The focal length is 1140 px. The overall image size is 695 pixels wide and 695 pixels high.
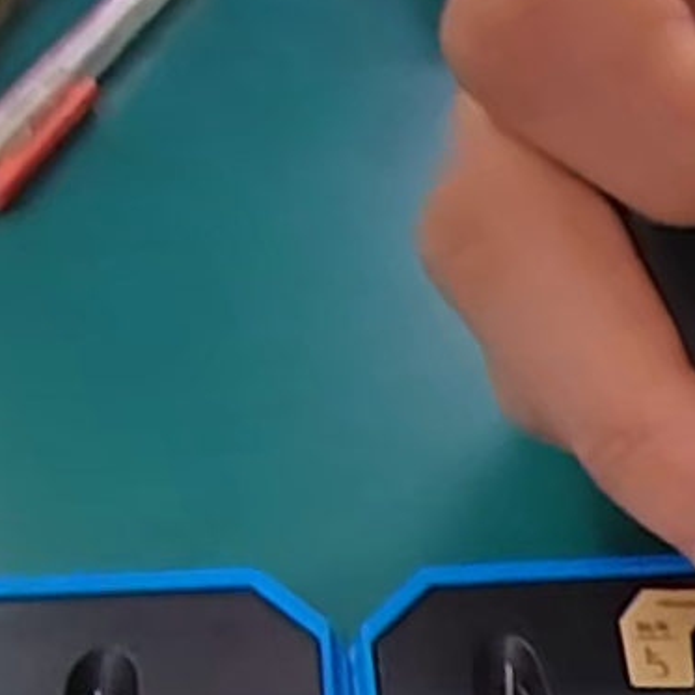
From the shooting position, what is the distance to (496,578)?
138 mm

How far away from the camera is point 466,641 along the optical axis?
13.2 centimetres

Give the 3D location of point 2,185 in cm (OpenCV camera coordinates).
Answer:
(-6.4, -3.0, 21.7)

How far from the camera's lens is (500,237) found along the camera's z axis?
11.5cm

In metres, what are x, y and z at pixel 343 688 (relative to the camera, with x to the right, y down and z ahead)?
(0.000, 0.038, 0.128)

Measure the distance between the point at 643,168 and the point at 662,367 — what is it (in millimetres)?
19

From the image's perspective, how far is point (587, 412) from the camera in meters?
0.11

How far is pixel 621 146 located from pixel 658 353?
20 millimetres

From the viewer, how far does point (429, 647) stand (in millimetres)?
132

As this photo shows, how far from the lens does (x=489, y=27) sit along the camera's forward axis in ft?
0.36

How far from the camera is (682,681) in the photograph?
128 millimetres

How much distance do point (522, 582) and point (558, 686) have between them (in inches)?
0.58

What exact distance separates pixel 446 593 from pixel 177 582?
3.2 cm

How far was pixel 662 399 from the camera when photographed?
0.11 metres

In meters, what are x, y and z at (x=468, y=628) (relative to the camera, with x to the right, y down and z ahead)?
(0.014, 0.033, 0.134)

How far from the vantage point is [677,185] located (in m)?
0.11
